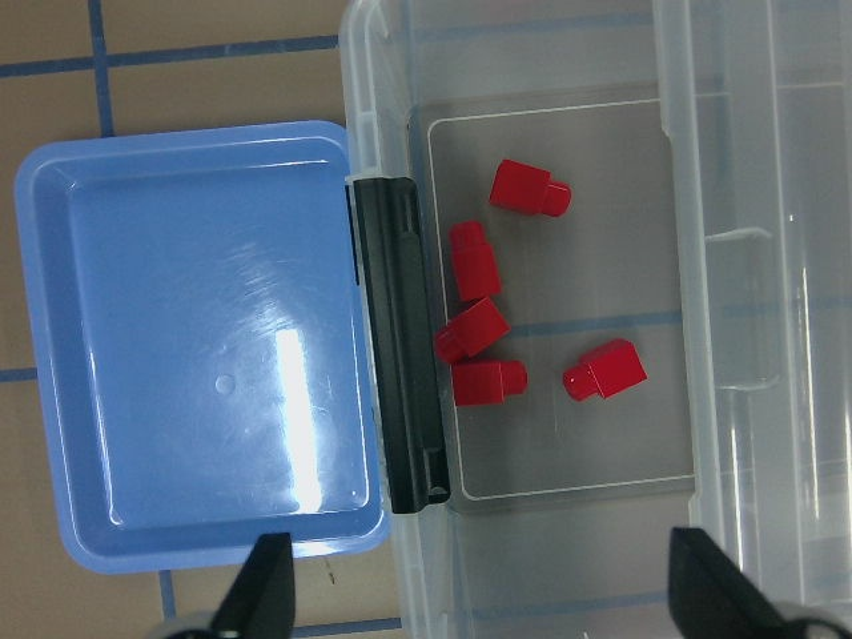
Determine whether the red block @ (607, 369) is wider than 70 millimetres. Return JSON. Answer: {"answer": false}
